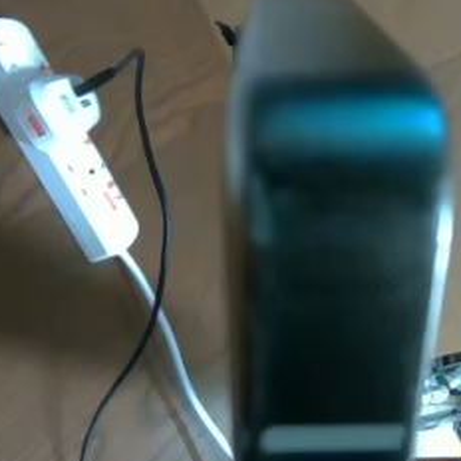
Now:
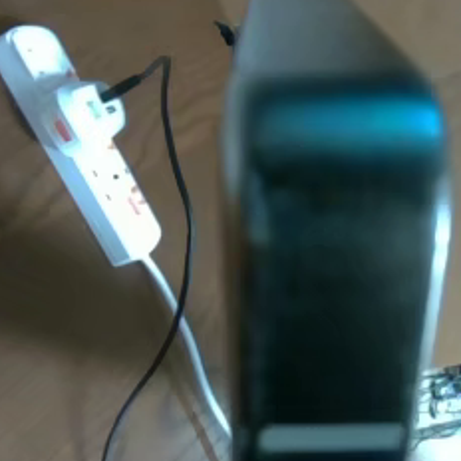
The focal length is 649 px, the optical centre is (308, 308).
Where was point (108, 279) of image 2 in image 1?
[85, 275]
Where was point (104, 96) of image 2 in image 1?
[78, 89]
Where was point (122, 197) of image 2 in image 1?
[98, 192]
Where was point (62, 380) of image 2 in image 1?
[39, 378]
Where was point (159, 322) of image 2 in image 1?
[138, 319]
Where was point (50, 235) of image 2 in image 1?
[25, 231]
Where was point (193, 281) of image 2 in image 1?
[170, 275]
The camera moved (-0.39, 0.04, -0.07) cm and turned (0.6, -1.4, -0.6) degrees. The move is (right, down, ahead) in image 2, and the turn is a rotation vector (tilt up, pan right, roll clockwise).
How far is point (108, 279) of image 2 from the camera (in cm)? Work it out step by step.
Match in image 1: (85, 275)
Lens distortion: small
Corrected for the turn = (85, 275) rotated by (-0.6, 1.4, 0.6) degrees = (103, 280)
Parallax in x = 103 − 108 = -5 px, too small to triangulate
Depth ≈ 56.1 cm
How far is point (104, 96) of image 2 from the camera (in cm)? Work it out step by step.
Match in image 1: (78, 89)
Lens distortion: small
Corrected for the turn = (78, 89) rotated by (-0.6, 1.4, 0.6) degrees = (99, 96)
Parallax in x = 99 − 104 = -5 px, too small to triangulate
Depth ≈ 52.2 cm
